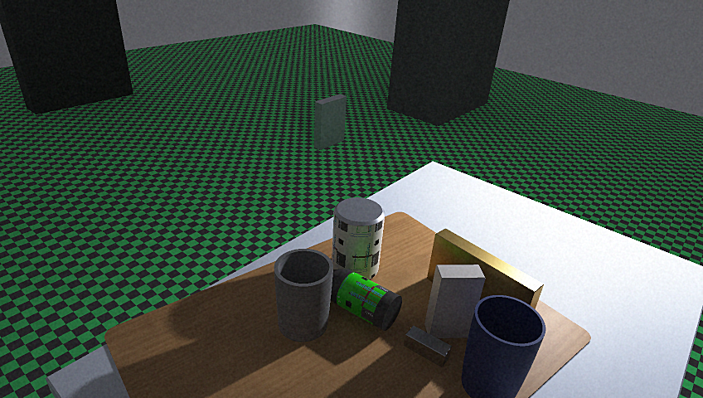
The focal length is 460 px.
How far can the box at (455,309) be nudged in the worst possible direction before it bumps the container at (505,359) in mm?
34
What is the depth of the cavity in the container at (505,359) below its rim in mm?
103
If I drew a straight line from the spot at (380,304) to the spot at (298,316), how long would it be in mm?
107
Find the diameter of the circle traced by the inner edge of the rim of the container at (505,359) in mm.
68
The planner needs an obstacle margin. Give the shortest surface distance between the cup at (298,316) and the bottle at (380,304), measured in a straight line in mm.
10
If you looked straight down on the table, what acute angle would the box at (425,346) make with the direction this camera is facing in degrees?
56
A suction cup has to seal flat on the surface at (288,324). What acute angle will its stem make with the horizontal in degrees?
3
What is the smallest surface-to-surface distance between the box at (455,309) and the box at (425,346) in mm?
11
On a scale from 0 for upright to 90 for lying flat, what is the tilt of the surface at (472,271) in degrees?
90
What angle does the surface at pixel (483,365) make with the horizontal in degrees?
88
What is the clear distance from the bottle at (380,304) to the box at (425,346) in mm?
30
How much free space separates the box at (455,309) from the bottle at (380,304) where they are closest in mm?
35
